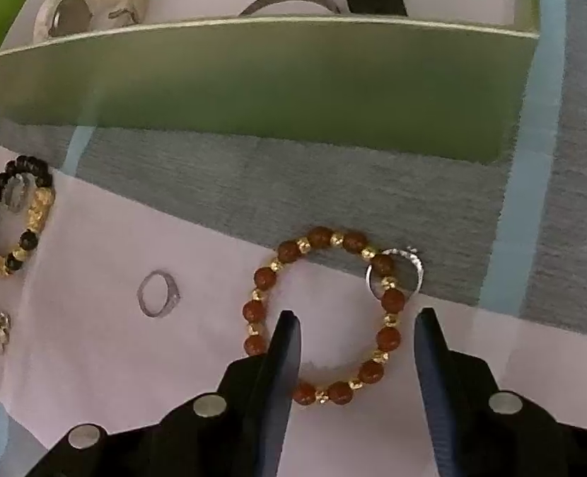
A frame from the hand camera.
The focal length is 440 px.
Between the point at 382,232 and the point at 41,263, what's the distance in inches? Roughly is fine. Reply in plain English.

Looks like 7 in.

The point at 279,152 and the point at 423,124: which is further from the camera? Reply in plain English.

The farther one is the point at 279,152.

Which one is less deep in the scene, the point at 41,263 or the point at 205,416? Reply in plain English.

The closer one is the point at 205,416.

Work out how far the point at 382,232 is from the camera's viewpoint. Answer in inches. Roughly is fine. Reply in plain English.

Depth: 6 in.

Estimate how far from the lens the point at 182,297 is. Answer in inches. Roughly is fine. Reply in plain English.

Roughly 7 in.

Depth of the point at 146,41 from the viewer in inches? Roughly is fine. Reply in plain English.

About 4 in.

